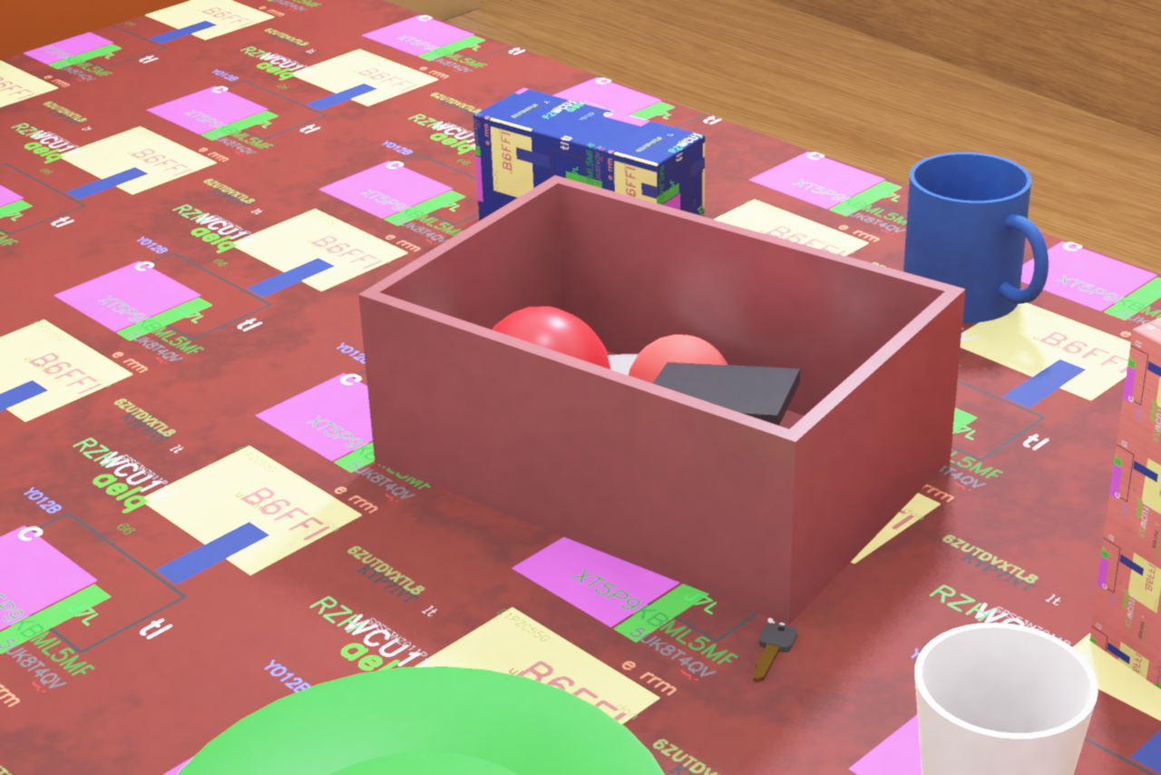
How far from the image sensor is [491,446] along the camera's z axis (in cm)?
114.9

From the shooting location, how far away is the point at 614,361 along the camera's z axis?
4.167ft

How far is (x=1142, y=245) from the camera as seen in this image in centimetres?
339.6

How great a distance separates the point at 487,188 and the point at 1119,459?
0.64 metres

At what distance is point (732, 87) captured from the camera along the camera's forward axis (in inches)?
159.98

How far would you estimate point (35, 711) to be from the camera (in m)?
1.02

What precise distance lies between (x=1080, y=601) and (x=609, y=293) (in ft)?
1.27

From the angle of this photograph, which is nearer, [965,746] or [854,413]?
[965,746]

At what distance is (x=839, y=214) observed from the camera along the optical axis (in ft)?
4.95

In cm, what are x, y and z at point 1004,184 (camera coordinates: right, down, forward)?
(30.0, -14.4, 137.3)

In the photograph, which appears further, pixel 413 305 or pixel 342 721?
pixel 413 305

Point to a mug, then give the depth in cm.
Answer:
(974, 231), 131.9 cm

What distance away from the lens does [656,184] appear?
54.56 inches

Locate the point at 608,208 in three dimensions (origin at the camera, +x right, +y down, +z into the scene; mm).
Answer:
(18, -117, 1271)

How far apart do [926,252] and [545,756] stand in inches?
20.95

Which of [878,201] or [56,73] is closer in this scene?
[878,201]

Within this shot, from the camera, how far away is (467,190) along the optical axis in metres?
1.56

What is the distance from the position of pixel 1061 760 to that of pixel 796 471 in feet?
0.75
